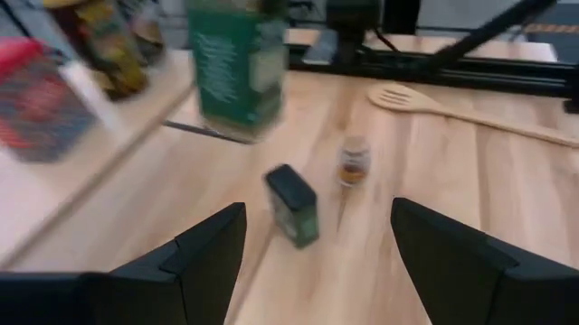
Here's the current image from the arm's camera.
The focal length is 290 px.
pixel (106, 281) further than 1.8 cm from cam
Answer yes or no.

yes

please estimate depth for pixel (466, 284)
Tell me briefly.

Roughly 6.6 cm from the viewpoint.

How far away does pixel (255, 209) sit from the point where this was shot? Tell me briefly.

Depth: 37.3 cm.

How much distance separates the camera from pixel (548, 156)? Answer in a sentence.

Its depth is about 38.9 cm.

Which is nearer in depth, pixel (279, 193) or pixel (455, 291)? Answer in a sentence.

Pixel (455, 291) sits closer.

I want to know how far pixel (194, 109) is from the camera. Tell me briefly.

Around 53.2 cm.

